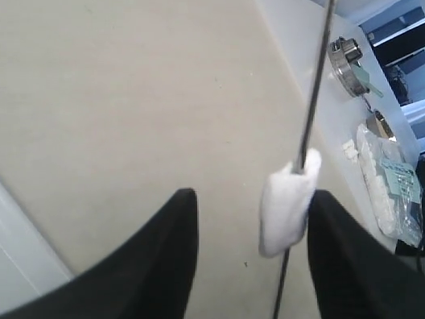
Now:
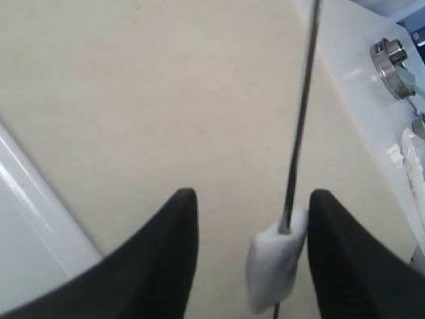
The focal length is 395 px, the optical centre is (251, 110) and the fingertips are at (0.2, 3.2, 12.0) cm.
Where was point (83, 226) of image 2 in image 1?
[43, 231]
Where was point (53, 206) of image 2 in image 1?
[11, 210]
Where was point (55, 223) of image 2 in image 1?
[14, 227]
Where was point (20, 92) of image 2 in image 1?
out of view
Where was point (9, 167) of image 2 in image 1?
out of view
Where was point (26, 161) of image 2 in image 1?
out of view
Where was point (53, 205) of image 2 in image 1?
[11, 208]
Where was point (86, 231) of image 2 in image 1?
[47, 237]
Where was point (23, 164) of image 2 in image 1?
out of view
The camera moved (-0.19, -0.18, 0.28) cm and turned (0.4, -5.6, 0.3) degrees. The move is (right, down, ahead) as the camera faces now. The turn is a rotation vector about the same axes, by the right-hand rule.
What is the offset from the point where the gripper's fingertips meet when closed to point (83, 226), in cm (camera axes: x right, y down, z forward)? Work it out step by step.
Match in image 1: (43, 231)
Lens distortion: small
Without the rotation = (43, 231) rotated by (-0.4, 5.6, -0.3) degrees = (90, 230)
Parallax in x = 90 - 83 = 7 px, too small to triangulate
Depth by eye: about 28.5 cm
Right of the camera = (x - centre x) * depth / focal length = (83 - 251) * 28.5 / 395 = -12.1 cm
Down from the camera = (y - centre y) * depth / focal length = (226 - 110) * 28.5 / 395 = 8.4 cm
From the fingertips = (right, down, depth) - fingertips = (-12.1, 8.4, 28.5) - (0.2, 3.2, 12.0) = (-12.3, 5.2, 16.5) cm
If I closed now, would that point be between the fingertips? no
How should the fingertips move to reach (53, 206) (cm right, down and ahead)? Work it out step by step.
Match in image 1: (11, 210)
Lens distortion: small
Without the rotation = (11, 210) rotated by (-0.4, 5.6, -0.3) degrees = (61, 209)
Parallax in x = 61 - 53 = 8 px, too small to triangulate
Depth by eye: about 26.9 cm
Right of the camera: about -13.3 cm
Down from the camera: about 6.4 cm
From the fingertips = (right, down, depth) - fingertips = (-13.3, 6.4, 26.9) - (0.2, 3.2, 12.0) = (-13.5, 3.2, 14.9) cm
If I closed now, would that point be between the fingertips? no
